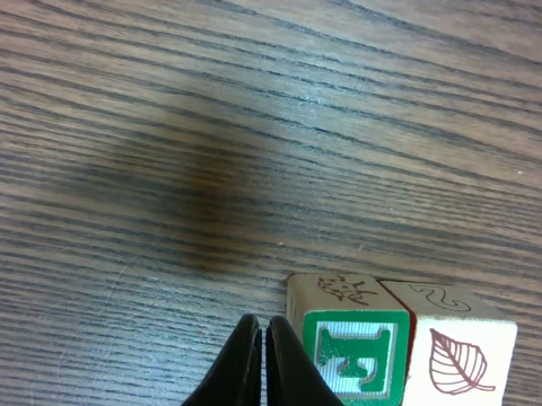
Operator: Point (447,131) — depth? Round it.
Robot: 13 centimetres
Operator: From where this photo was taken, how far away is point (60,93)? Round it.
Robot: 11 centimetres
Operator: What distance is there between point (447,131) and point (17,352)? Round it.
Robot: 16 centimetres
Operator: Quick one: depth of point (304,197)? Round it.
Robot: 12 centimetres
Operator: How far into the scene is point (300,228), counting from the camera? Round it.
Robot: 13 centimetres
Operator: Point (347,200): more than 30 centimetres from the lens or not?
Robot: no
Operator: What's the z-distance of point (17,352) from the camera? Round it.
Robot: 12 centimetres
